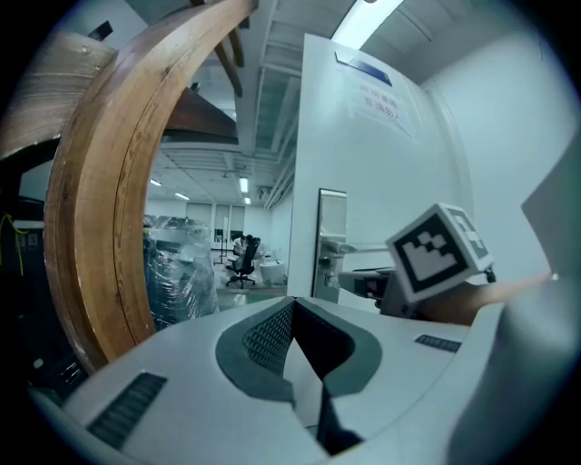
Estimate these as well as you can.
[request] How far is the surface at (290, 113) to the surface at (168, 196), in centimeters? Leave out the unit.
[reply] 435.2
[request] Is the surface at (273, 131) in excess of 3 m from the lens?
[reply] No.
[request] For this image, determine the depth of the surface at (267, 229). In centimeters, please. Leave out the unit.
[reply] 377.6
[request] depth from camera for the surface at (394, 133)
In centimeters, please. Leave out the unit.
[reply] 33.1
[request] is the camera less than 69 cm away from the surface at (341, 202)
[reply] Yes.
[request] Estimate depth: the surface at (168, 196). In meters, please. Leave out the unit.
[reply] 3.338
